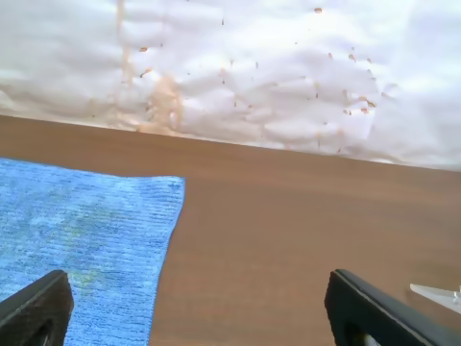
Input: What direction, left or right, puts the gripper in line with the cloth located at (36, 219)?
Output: Left.
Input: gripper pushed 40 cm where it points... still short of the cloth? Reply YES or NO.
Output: NO.
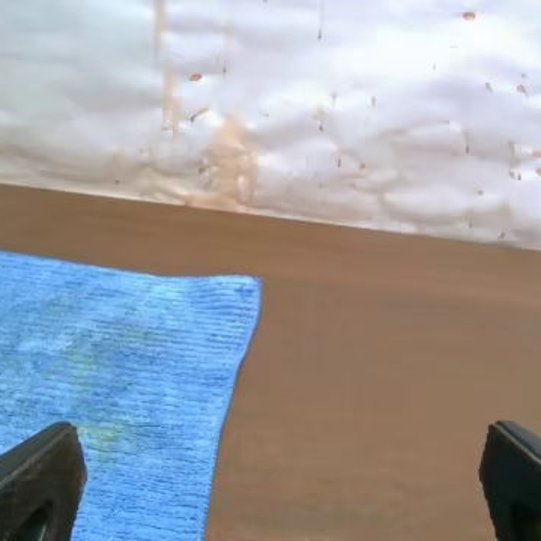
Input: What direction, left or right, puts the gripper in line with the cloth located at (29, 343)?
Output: Left.
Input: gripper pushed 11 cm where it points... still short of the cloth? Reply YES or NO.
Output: YES.
